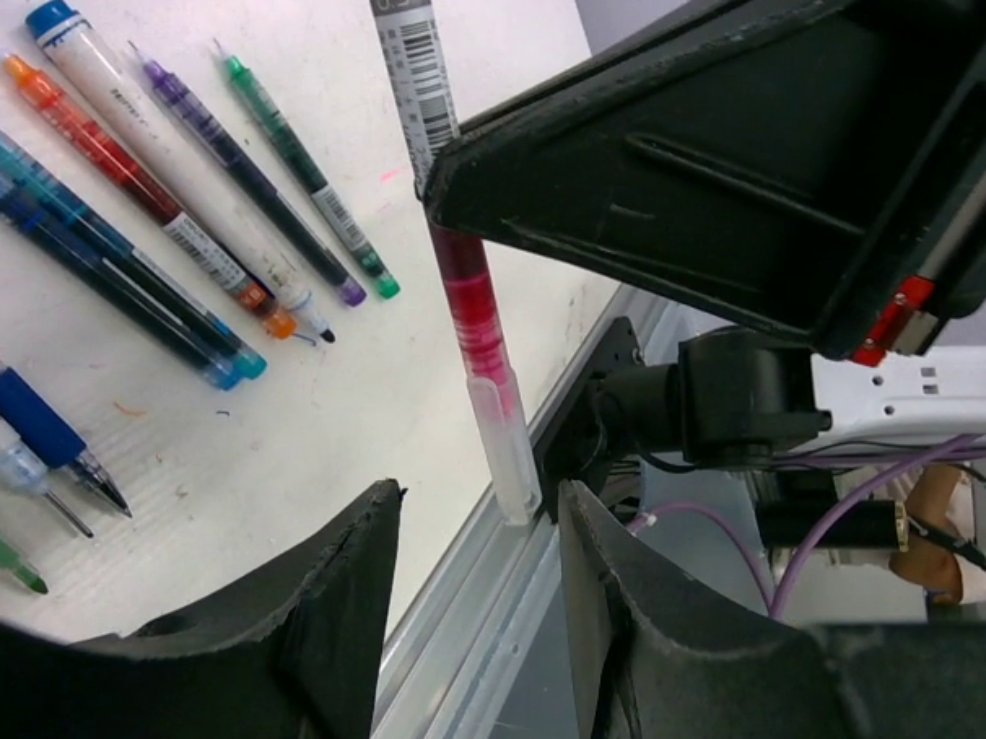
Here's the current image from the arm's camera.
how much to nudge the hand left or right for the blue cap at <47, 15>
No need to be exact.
13 cm left

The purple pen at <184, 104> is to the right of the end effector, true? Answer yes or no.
no

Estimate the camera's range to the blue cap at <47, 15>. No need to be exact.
~18 cm

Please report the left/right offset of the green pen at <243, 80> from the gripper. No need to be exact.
10 cm left

